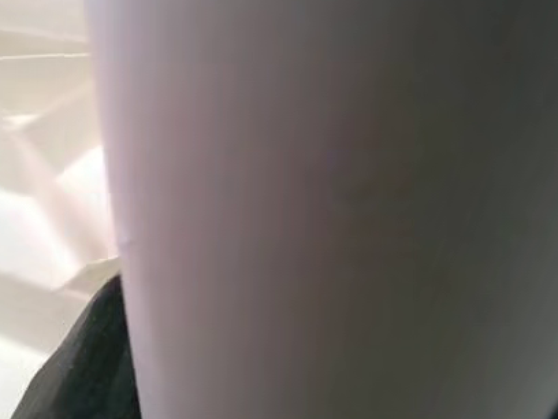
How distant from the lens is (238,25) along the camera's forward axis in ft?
0.16

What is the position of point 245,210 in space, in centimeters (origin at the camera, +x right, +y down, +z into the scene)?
(-0.3, 0.0, 5.4)

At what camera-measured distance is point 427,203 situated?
0.05 meters

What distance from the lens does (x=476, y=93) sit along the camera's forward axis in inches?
1.90

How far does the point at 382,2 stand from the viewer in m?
0.04

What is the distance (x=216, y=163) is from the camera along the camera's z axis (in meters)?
0.05

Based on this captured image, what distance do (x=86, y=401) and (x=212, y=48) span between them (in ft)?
0.13

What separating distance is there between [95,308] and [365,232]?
0.115ft

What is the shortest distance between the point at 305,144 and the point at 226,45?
0.037 feet

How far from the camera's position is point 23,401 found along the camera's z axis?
0.06m

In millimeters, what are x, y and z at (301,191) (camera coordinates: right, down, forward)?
(2, -2, 53)

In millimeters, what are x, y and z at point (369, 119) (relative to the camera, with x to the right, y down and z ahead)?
(8, -8, 50)

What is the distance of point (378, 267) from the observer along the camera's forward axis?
5.6cm

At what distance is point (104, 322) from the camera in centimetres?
6.5

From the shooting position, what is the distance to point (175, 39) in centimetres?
5.0

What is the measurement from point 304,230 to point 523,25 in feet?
0.08
